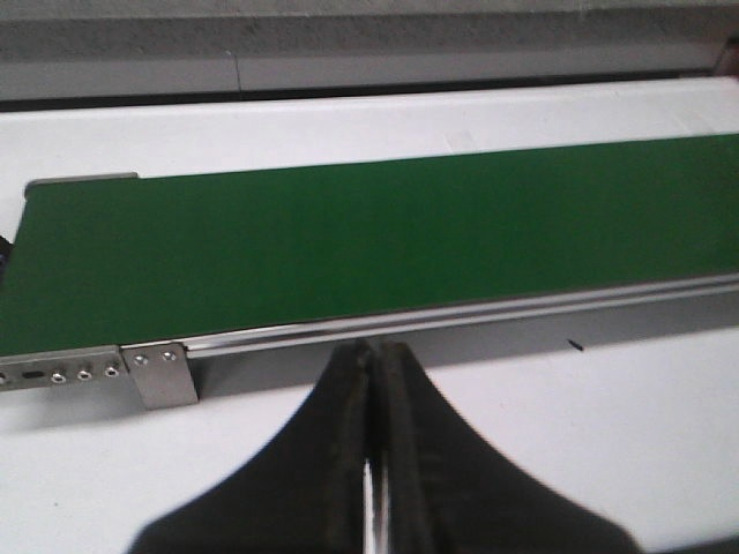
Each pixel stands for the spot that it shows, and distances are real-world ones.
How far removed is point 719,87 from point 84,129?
73.2cm

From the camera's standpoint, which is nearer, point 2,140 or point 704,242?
point 704,242

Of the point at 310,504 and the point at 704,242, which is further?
the point at 704,242

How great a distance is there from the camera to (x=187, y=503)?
6.3cm

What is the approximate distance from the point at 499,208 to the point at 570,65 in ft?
1.099

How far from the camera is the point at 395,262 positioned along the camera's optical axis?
0.386 m

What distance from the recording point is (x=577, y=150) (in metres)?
0.483

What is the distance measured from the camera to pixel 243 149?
566 mm

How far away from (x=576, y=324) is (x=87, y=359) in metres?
0.345

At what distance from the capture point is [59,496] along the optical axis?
0.335m

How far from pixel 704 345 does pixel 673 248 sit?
3.54 inches

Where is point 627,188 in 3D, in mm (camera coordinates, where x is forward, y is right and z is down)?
(452, 204, -50)

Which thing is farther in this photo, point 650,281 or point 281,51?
point 281,51

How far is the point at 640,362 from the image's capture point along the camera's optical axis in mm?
425

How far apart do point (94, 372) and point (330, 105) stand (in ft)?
1.292

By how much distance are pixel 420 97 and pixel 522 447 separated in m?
0.412

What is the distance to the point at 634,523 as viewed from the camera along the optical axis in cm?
34.8

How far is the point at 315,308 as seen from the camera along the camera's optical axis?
35.6cm

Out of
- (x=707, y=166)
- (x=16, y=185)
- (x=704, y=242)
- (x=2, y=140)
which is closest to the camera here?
(x=704, y=242)

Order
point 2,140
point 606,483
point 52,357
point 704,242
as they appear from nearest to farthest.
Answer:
point 52,357 → point 606,483 → point 704,242 → point 2,140

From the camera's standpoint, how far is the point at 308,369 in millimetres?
405

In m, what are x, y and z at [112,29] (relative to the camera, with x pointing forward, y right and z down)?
(0.537, -0.242, -0.209)

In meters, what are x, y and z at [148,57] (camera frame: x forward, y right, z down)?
(0.565, -0.220, -0.193)
